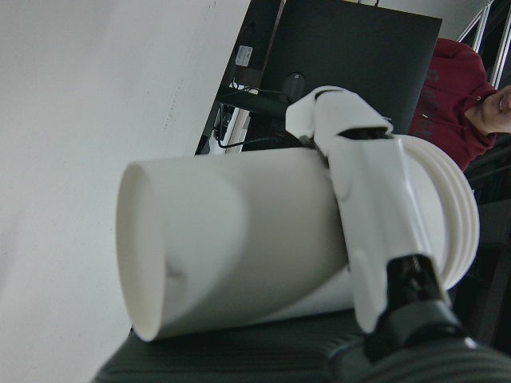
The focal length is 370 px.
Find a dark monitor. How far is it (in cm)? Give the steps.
Location: (366, 49)
Edge pixels: (276, 34), (424, 77)
Span in the image = sqrt((424 - 276)^2 + (77 - 34)^2) = 154 px
True span: about 31.4 cm
Distance from the camera = focal length * true span / span in the image = 370 * 31.4 / 154 = 75.4 cm
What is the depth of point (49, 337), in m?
0.342
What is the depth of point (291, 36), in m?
0.774
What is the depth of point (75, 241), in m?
0.337
